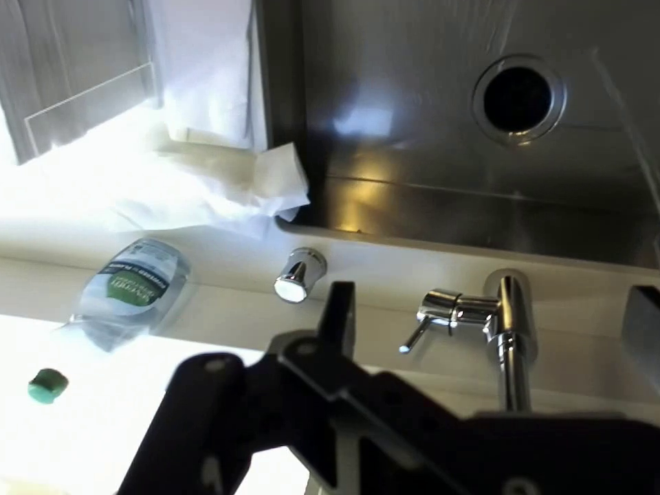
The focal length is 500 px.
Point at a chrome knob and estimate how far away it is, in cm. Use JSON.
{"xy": [305, 269], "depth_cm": 59.4}
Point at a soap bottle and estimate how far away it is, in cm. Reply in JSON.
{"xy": [130, 284], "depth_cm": 56.4}
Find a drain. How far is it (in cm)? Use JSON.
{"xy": [516, 100], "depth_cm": 66.1}
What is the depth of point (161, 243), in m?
0.627
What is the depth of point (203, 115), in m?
0.524
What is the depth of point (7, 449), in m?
0.802
